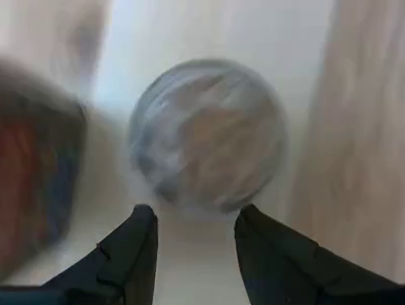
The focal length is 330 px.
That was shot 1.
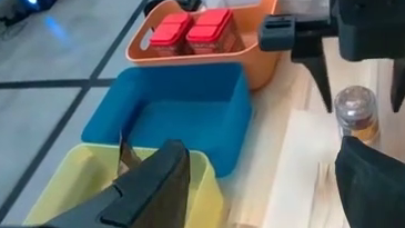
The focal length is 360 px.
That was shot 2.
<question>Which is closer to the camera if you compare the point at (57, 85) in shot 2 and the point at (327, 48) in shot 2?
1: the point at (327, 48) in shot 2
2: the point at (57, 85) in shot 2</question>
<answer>1</answer>
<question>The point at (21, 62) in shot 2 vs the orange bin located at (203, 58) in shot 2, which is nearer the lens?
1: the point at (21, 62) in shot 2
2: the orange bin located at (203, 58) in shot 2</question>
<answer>2</answer>
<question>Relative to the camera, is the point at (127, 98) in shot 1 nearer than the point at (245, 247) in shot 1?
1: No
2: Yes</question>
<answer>1</answer>
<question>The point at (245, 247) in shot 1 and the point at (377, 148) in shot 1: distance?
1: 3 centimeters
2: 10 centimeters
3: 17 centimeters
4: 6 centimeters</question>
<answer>2</answer>
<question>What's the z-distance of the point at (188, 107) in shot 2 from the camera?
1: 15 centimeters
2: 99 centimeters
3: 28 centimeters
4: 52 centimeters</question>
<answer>4</answer>
